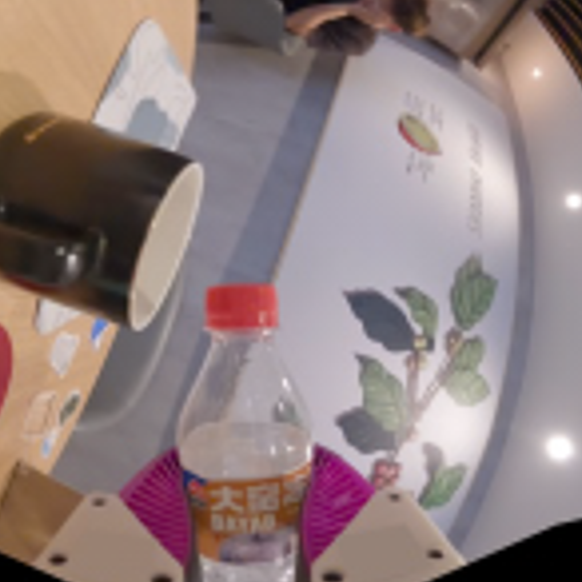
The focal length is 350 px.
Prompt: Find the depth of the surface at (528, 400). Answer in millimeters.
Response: 1352 mm

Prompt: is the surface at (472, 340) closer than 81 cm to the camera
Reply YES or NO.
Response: NO

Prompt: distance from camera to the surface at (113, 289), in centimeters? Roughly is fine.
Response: 12 cm

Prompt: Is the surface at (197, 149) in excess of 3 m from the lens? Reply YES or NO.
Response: NO

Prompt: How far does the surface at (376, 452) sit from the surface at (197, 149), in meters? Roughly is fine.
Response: 1.40 m

